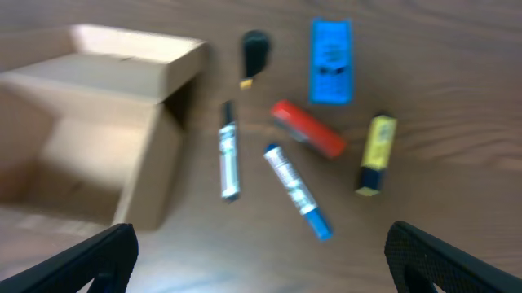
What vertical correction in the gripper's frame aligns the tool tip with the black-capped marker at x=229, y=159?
Down: 9.0 cm.
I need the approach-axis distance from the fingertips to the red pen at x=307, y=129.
24.7 cm.
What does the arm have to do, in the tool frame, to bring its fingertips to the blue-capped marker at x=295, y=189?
Right: 4.6 cm, down: 12.0 cm, forward: 21.3 cm.
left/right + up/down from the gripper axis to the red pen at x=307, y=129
Right: 6.2 cm, down: 5.1 cm.
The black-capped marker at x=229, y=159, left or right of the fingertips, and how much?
Left: 4.0 cm.
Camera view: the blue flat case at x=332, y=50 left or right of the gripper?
Right.
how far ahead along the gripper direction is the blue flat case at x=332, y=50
33.5 cm.
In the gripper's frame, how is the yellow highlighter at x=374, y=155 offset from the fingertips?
Right: 15.2 cm, down: 8.5 cm, forward: 24.1 cm.
